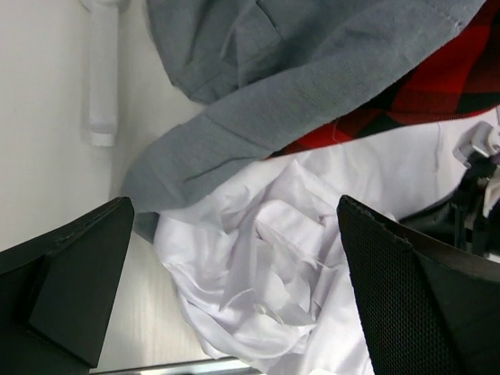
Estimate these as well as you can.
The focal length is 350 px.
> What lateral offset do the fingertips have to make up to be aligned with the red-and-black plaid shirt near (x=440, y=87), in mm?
122 mm right
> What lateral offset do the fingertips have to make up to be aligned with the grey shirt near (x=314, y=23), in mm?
52 mm right
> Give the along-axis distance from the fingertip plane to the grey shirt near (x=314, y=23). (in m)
0.127 m
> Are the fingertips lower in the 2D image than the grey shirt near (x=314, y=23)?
yes
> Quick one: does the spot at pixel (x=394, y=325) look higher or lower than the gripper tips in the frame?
lower
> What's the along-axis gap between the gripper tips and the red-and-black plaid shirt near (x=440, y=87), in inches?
3.3 in
